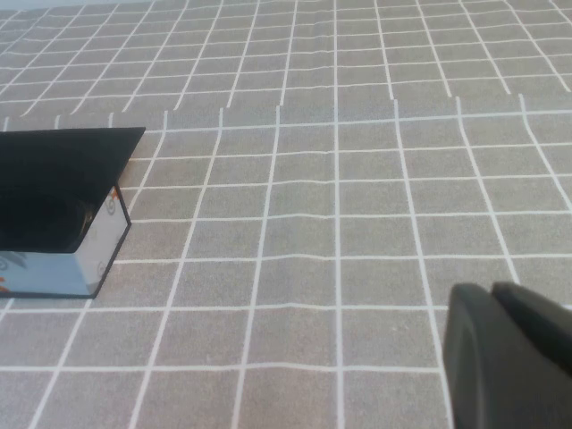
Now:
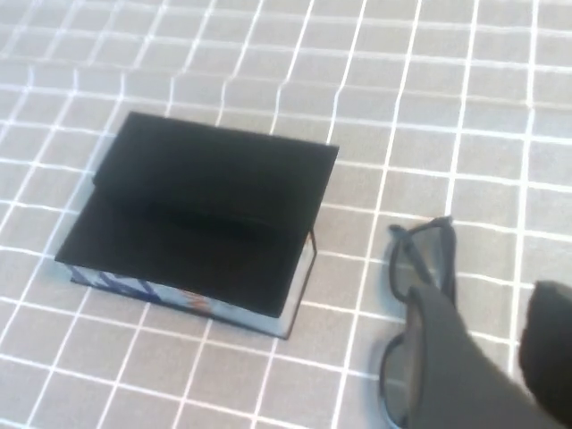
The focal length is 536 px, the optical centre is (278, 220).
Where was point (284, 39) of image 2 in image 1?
[122, 91]
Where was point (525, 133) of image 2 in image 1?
[333, 120]
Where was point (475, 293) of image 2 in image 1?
[297, 228]
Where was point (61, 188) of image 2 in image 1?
out of view
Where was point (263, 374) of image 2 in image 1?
[72, 328]
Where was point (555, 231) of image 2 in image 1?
[367, 176]
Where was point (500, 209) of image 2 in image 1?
[318, 169]
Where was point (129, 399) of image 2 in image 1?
out of view
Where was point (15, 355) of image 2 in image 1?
out of view
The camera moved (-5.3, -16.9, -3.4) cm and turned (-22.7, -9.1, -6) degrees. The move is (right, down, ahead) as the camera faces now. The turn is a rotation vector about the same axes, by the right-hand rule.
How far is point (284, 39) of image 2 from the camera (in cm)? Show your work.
Match in image 1: (122, 91)
Lens distortion: small
Corrected for the turn = (122, 91) rotated by (22.7, 9.1, 6) degrees = (219, -178)
Parallax in y = -178 − 39 = -217 px
Pixels from centre = -178 − 220 = -398 px
Depth = (focal length × move down − pixels from centre × move ahead) / parallax = (536 × (-16.9) − (-398) × (-3.4)) / (-217) = (-9058.4 − 1353.2) / (-217) = -10411.6 / (-217) = 48.0 cm
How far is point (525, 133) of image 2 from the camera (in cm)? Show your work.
Match in image 1: (333, 120)
Lens distortion: small
Corrected for the turn = (333, 120) rotated by (22.7, 9.1, 6) degrees = (465, -127)
Parallax in y = -127 − 133 = -260 px
Pixels from centre = -127 − 220 = -347 px
Depth = (focal length × move down − pixels from centre × move ahead) / parallax = (536 × (-16.9) − (-347) × (-3.4)) / (-260) = (-9058.4 − 1179.8) / (-260) = -10238.2 / (-260) = 39.4 cm
